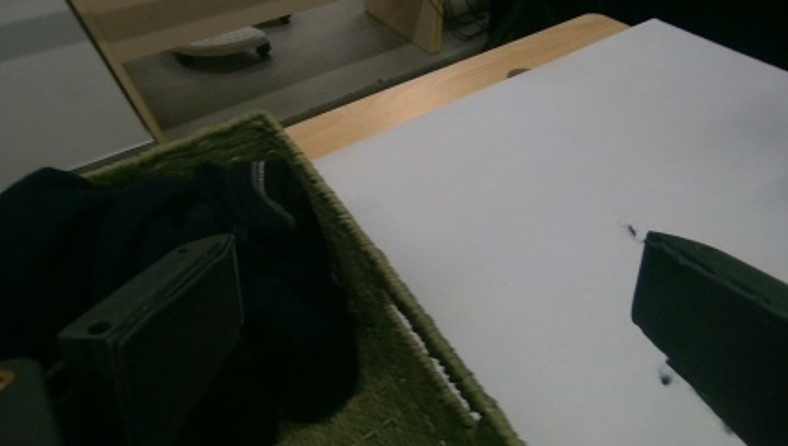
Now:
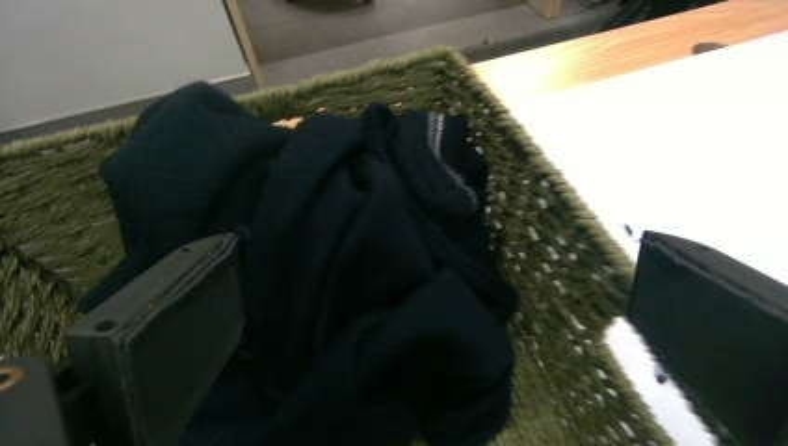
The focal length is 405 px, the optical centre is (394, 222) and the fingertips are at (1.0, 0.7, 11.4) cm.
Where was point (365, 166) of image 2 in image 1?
[187, 210]
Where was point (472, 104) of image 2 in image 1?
[286, 150]
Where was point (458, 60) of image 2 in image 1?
[269, 119]
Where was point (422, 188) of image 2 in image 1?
[244, 219]
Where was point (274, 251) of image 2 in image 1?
[109, 282]
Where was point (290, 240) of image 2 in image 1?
[122, 272]
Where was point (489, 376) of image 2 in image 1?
[304, 344]
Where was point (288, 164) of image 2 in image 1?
[115, 218]
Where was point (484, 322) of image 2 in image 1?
[293, 308]
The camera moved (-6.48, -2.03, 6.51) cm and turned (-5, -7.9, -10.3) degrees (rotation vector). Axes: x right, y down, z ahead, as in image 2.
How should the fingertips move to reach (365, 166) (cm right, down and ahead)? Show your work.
In image 1: (187, 210)
Lens distortion: small
With the camera's turn undone = (187, 210) rotated by (5, 7.9, 10.3) degrees = (259, 146)
Shift in x = 259 - 365 = -106 px
Pixels from centre = 259 - 394 = -135 px
Depth = (focal length * move right - pixels from centre * move ahead) / shift = (405 * (-6.48) - (-135) * 6.51) / (-106) = (-2624.4 - (-878.85)) / (-106) = -1745.55 / (-106) = 16.5 cm
Right of the camera = (x - centre x) * depth / focal length = (365 - 394) * 16.5 / 405 = -1.2 cm
Down from the camera = (y - centre y) * depth / focal length = (166 - 222) * 16.5 / 405 = -2.3 cm
From the fingertips = (right, down, depth) - fingertips = (-1.2, -2.3, 16.5) - (1.0, 0.7, 11.4) = (-2.2, -3.0, 5.1) cm
If I closed now, would that point be between the fingertips? no
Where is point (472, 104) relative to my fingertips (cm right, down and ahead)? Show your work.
In image 1: (286, 150)
Lens distortion: small
With the camera's turn undone = (286, 150) rotated by (5, 7.9, 10.3) degrees = (360, 102)
Shift in x = 360 - 472 = -112 px
Pixels from centre = 360 - 394 = -34 px
Depth = (focal length * move right - pixels from centre * move ahead) / shift = (405 * (-6.48) - (-34) * 6.51) / (-112) = (-2624.4 - (-221.34)) / (-112) = -2403.06 / (-112) = 21.5 cm
Right of the camera = (x - centre x) * depth / focal length = (472 - 394) * 21.5 / 405 = 4.1 cm
Down from the camera = (y - centre y) * depth / focal length = (104 - 222) * 21.5 / 405 = -6.3 cm
From the fingertips = (right, down, depth) - fingertips = (4.1, -6.3, 21.5) - (1.0, 0.7, 11.4) = (3.1, -7.0, 10.1) cm
If I closed now, would that point be between the fingertips? no
